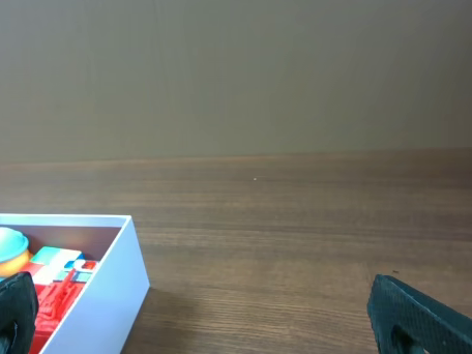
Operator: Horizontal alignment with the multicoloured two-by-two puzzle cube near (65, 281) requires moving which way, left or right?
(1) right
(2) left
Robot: (2) left
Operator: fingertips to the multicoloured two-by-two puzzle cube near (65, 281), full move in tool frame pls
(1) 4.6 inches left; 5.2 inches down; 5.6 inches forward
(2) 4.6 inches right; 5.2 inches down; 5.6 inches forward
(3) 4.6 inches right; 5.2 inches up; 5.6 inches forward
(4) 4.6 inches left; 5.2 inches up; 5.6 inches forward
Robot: (1) 4.6 inches left; 5.2 inches down; 5.6 inches forward
